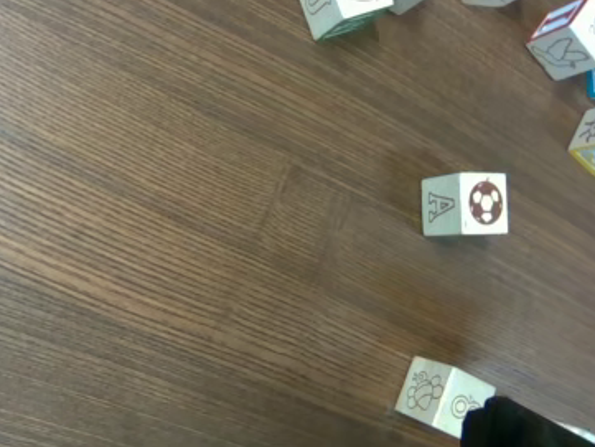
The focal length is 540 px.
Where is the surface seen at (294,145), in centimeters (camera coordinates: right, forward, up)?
(-0.3, 26.6, 3.8)

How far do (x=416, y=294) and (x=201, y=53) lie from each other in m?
0.165

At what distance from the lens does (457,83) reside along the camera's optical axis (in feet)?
1.030

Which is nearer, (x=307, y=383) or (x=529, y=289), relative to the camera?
(x=307, y=383)

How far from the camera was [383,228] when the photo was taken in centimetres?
28.7

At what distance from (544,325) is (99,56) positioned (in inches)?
11.28

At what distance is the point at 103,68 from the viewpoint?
0.227 m

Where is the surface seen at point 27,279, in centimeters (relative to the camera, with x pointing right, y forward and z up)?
(-11.2, 20.8, -2.3)

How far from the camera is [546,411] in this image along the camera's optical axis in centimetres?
33.1

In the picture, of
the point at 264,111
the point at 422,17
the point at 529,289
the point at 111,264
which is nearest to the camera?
the point at 111,264

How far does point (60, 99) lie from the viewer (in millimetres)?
218

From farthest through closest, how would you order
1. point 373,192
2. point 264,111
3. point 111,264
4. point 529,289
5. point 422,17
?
point 529,289 → point 422,17 → point 373,192 → point 264,111 → point 111,264

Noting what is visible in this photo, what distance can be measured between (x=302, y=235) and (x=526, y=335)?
0.154 meters

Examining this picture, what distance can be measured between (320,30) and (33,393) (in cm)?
21.2

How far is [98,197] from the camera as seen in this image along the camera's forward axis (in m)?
0.223

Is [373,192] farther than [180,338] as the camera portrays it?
Yes

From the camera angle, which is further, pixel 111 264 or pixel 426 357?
pixel 426 357

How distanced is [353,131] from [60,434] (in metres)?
0.199

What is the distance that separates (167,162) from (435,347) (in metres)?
0.173

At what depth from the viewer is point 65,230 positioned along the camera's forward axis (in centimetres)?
21.6

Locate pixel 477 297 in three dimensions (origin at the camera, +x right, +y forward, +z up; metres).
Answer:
(0.098, 0.312, -0.041)

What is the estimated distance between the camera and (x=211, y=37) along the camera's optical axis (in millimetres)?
251

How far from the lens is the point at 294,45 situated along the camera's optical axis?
27.0 cm
